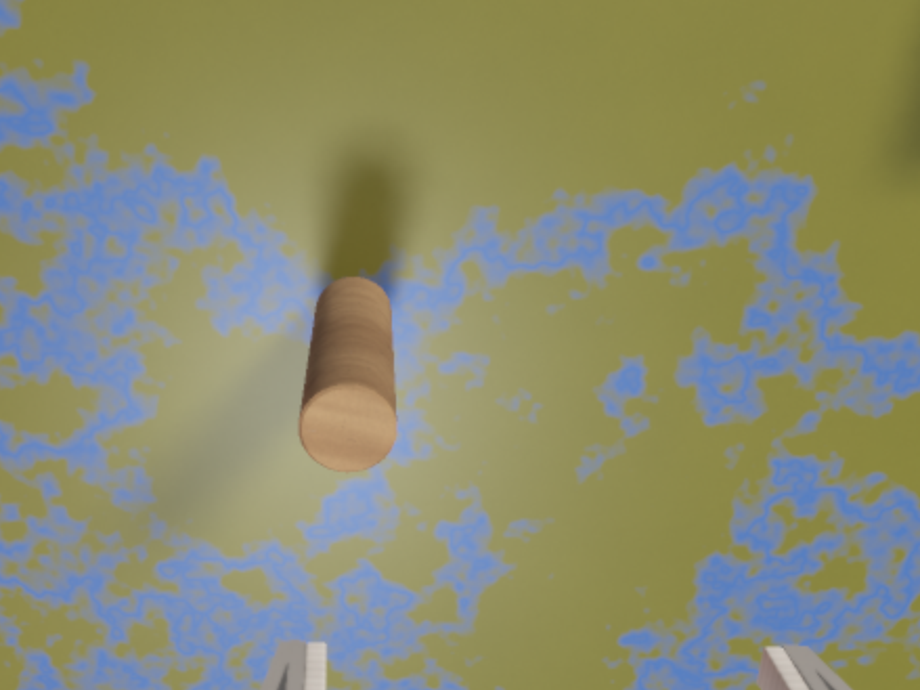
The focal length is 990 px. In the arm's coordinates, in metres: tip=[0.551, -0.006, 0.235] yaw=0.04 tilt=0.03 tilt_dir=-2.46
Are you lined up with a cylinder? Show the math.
Cylinder: at (351, 378)
Where the gripper would land: (450, 260)
Error right in the picture ≈ -0.025 m
Error up in the picture ≈ -0.005 m
Picture right, in the arm's axes = (cos(yaw), sin(yaw)) = (cos(0.04), sin(0.04)) = (0.999, 0.040)
Picture up, in the arm's axes = (-sin(yaw), cos(yaw)) = (-0.040, 0.999)
Move = error right × picture right + error up × picture up = -0.025 × (0.999, 0.040) + (-0.005) × (-0.040, 0.999) = (-0.025, -0.006) m
Goal = tip + move = (0.551, -0.006) + (-0.025, -0.006) = (0.526, -0.012) m
Distance to move = √((-0.025)² + (-0.006)²) = 0.026 m
Lined up (within 0.02 m)? 0.026 ≥ 0.02, so no
